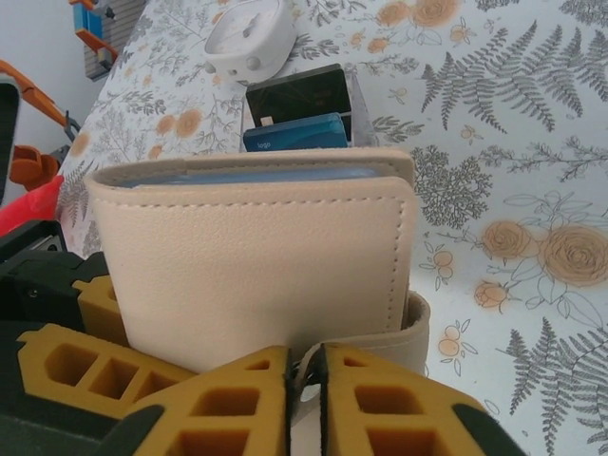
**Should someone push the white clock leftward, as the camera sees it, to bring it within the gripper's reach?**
No.

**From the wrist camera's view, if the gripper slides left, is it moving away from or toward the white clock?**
Toward.

